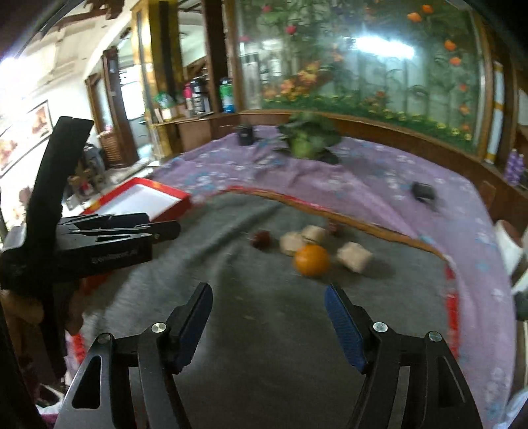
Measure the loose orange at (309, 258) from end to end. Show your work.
Physical size ≈ 3.8 cm
Edge pixels: (297, 249), (326, 272)
Size in pixels = √((326 - 297)² + (272 - 249)²) = 37 px
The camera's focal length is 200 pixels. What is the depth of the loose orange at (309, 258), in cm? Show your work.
Depth = focal length × physical size / size in pixels = 200 × 3.8 / 37 = 20.5 cm
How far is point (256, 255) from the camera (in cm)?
24.0
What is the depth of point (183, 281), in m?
0.21
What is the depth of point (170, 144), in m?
1.95
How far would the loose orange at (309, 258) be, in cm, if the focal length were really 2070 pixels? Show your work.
Depth = focal length × physical size / size in pixels = 2070 × 3.8 / 37 = 212.6 cm
